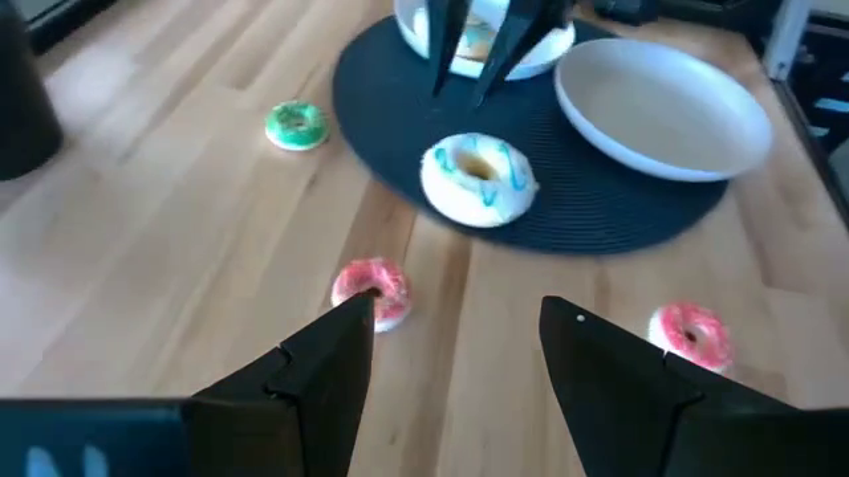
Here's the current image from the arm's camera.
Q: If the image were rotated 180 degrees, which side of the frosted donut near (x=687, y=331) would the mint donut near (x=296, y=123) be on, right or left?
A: Right.
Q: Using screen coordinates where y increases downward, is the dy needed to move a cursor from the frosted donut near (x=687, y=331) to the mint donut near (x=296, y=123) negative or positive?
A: Negative.
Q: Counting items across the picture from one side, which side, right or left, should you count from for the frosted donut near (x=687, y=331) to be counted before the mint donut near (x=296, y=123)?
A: Right.
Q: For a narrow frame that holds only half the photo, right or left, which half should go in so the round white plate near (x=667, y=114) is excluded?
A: Left.
